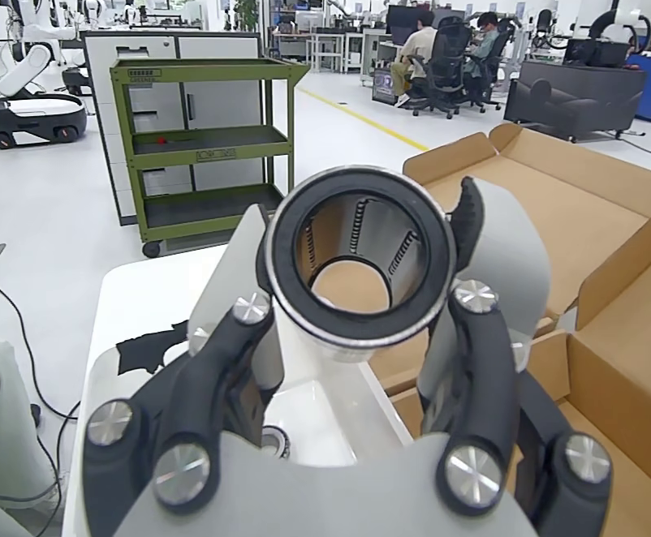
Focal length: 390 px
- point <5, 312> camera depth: 53.6in
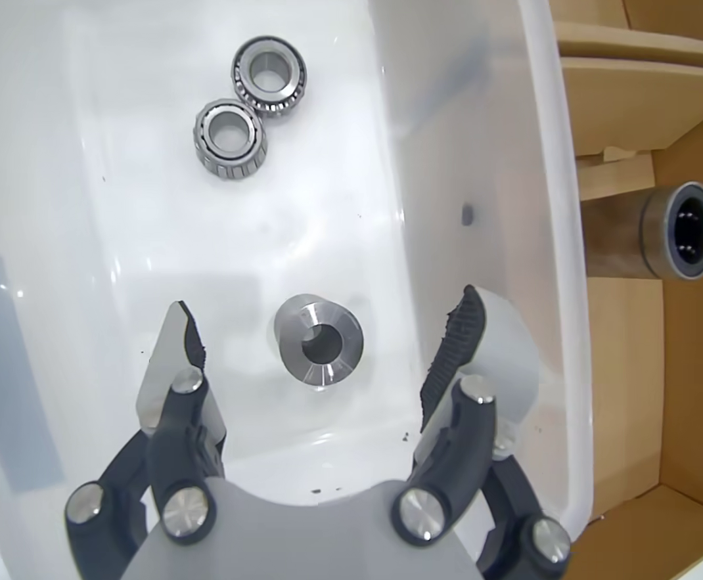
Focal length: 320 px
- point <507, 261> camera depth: 5.2in
